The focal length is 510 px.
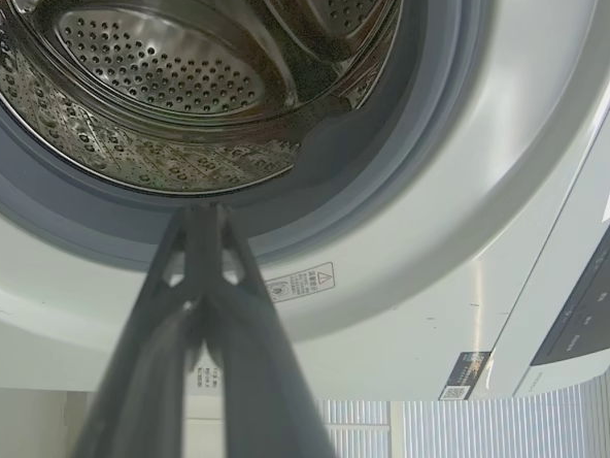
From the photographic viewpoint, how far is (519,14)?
290 millimetres

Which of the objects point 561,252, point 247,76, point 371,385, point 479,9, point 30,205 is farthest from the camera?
point 247,76

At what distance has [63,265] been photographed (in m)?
0.37

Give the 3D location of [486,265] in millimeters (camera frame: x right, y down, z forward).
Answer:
(123, 24, 382)

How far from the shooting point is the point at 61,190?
13.97 inches

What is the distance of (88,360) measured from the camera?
405mm

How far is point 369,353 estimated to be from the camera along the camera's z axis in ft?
1.40

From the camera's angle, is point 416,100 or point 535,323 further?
point 535,323

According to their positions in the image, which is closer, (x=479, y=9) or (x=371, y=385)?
(x=479, y=9)

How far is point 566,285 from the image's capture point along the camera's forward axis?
405mm

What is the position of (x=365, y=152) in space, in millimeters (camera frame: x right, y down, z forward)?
(38, -51, 344)

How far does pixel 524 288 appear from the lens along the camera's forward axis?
401 mm

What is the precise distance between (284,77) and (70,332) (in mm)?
457

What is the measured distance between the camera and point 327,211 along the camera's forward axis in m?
0.36

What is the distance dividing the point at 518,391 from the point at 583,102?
0.28 meters

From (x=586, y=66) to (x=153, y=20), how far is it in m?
0.51

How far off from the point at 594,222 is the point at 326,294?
0.610 feet

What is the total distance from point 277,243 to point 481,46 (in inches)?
7.05

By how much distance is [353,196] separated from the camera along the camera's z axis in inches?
13.81

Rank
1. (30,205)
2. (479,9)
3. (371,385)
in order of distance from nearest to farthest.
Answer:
1. (479,9)
2. (30,205)
3. (371,385)

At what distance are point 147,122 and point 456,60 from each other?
0.50m

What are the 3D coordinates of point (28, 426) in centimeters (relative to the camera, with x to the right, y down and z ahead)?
(-68.8, 50.0, 120.4)
